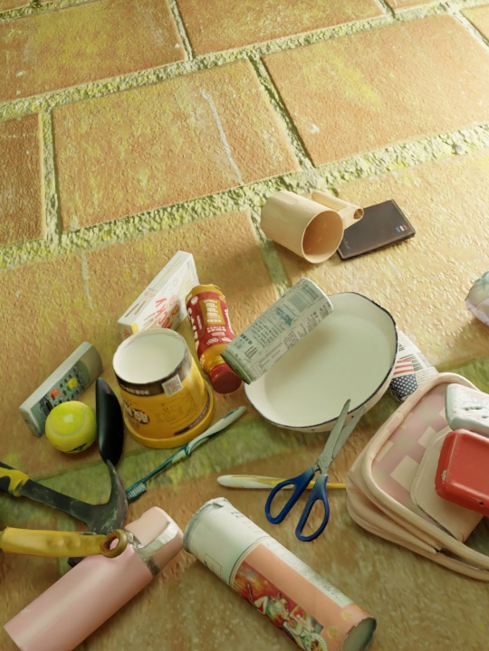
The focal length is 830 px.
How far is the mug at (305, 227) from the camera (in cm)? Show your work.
Opposite edges: (268, 198), (341, 242)
Real size: about 13.0 cm
Size in pixels = sqrt((341 - 268)^2 + (242 - 198)^2) = 85 px
Distance = focal length * real size / size in pixels = 830 * 13.0 / 85 = 126.9 cm
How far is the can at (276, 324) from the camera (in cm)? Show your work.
Opposite edges: (233, 370), (322, 290)
Real size: about 15.0 cm
Size in pixels = sqrt((322 - 233)^2 + (370 - 290)^2) = 120 px
Distance = focal length * real size / size in pixels = 830 * 15.0 / 120 = 103.8 cm
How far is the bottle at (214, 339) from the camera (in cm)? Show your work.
Opposite edges: (202, 284), (226, 394)
Real size: about 15.3 cm
Size in pixels = sqrt((226 - 202)^2 + (394 - 284)^2) = 113 px
Distance = focal length * real size / size in pixels = 830 * 15.3 / 113 = 112.4 cm
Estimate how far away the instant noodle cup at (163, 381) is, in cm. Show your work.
Opposite edges: (163, 328), (163, 449)
Real size: about 15.1 cm
Size in pixels = 449 - 328 = 121 px
Distance = focal length * real size / size in pixels = 830 * 15.1 / 121 = 103.6 cm
